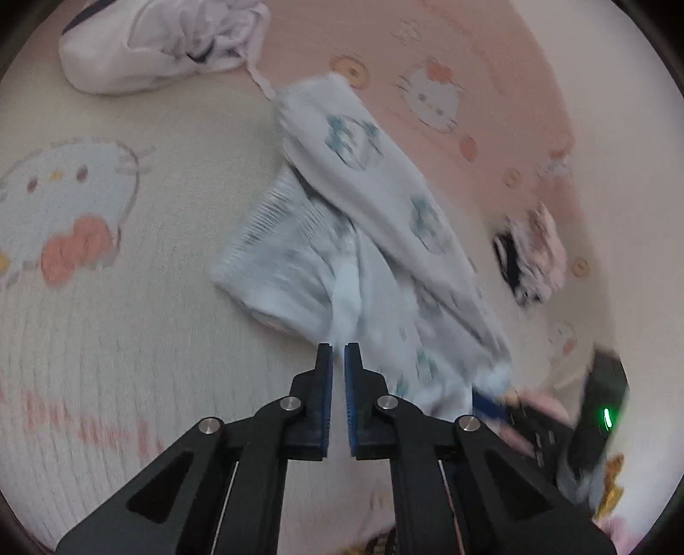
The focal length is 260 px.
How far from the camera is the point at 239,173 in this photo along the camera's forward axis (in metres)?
0.190

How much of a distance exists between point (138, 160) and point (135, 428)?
0.178 m

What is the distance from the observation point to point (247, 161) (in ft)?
0.651

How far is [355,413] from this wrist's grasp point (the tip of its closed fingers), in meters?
0.054

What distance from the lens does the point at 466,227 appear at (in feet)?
1.357

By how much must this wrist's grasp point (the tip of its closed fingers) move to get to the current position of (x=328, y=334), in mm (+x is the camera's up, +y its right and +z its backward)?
(4, -5, -33)

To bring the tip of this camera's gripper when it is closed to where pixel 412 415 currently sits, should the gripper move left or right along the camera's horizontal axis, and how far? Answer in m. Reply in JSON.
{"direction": "right", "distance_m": 0.023}

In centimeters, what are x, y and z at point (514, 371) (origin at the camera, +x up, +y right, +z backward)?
(-15.1, 30.7, -36.6)

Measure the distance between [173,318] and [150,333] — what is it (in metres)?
0.017

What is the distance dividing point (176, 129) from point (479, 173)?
2.173ft

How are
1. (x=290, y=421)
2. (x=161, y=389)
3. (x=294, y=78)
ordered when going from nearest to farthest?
(x=290, y=421), (x=161, y=389), (x=294, y=78)

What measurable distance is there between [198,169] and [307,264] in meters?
0.115

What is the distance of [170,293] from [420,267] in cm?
18.2

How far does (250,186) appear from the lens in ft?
0.632

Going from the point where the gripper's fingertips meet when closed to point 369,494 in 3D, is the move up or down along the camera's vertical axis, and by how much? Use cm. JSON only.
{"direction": "down", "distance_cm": 12.8}

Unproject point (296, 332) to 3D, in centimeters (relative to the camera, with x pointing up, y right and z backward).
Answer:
(-3.0, -2.6, -16.0)

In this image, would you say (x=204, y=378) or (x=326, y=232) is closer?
(x=204, y=378)

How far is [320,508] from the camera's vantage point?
0.436 ft

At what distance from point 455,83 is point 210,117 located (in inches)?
19.34

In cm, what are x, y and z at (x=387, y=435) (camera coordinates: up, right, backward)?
(-4.4, 1.5, -6.7)

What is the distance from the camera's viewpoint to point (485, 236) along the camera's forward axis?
46.2 centimetres

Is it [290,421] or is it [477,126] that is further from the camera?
[477,126]

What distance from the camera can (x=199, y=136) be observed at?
6.98 inches

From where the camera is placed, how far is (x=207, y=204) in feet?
0.544

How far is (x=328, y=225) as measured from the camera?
19.2 centimetres

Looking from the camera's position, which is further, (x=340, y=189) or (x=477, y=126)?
(x=477, y=126)

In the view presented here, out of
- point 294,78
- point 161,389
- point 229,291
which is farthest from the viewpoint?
point 294,78
